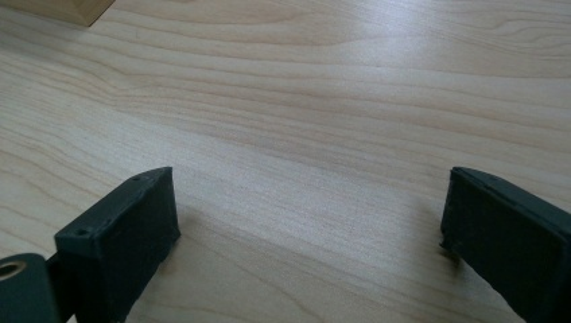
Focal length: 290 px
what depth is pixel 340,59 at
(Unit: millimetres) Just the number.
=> 135
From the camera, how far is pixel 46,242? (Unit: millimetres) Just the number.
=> 98
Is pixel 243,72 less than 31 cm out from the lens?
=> Yes.
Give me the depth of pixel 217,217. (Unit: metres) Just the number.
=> 0.102
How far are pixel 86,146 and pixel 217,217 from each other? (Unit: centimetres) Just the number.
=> 6.2
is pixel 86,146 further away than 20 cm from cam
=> No.
